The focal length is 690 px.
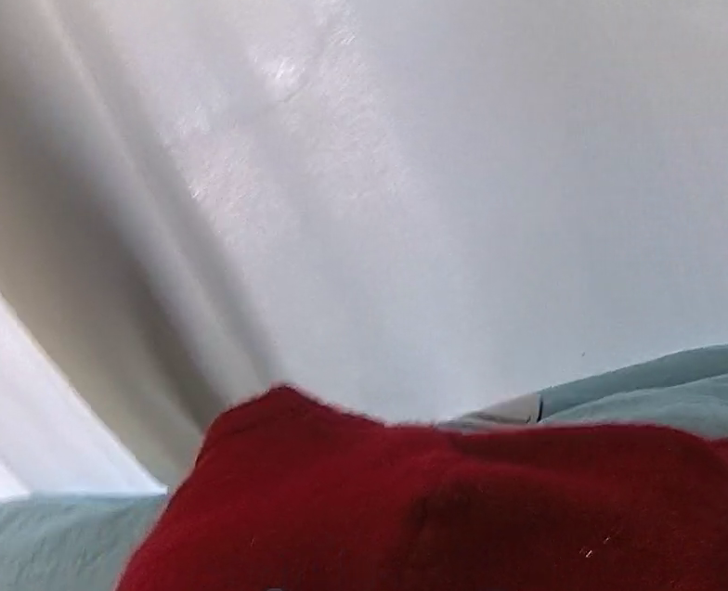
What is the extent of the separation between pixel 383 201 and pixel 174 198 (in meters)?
0.118

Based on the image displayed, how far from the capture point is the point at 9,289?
1.359ft

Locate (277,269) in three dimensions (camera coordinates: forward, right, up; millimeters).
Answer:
(387, -48, 15)

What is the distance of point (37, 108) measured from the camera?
34.9cm

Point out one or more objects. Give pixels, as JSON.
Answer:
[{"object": "garment", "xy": [466, 537]}]

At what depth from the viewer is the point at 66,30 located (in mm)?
318

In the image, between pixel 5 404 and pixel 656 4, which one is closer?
pixel 656 4

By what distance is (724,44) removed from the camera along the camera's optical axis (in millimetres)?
259

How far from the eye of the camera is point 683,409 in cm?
31.2

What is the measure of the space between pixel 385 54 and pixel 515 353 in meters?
0.179

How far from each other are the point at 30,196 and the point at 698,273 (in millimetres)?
378

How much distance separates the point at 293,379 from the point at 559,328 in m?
0.167

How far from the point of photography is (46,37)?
1.056 ft

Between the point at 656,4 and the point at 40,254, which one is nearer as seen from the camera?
the point at 656,4

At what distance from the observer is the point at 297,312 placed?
1.313 ft

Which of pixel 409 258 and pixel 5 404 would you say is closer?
pixel 409 258

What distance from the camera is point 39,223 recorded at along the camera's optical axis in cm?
39.7

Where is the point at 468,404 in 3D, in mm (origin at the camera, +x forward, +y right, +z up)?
(409, 63, -64)
